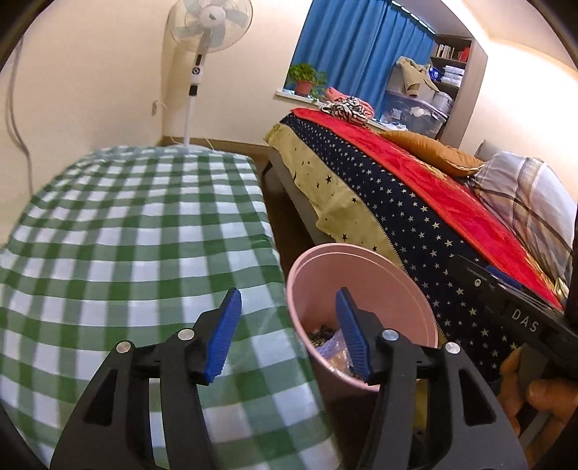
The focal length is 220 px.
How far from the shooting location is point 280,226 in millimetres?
1007

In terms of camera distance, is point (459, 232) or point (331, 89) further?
point (331, 89)

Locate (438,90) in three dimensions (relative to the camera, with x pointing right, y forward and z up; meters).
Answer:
(1.737, 1.727, 1.691)

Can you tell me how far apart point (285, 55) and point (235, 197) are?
4.542 feet

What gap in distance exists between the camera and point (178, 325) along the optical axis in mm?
182

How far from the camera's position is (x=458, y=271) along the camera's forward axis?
26.6 cm

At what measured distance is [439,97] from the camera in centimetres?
174.4

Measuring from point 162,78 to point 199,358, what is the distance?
57.22 inches

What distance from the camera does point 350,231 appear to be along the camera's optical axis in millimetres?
519

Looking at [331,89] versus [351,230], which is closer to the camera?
[351,230]

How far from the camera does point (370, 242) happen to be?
0.447 meters

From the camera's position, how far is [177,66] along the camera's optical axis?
98.1 cm

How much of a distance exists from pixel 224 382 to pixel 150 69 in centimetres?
121.1

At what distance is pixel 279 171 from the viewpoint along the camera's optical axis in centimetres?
101.3

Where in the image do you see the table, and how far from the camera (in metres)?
[126, 235], 0.241 metres

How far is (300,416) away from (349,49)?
264.1 centimetres

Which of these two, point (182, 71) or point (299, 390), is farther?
point (182, 71)

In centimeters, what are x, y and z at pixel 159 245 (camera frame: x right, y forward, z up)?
(-16.5, 25.0, -1.2)
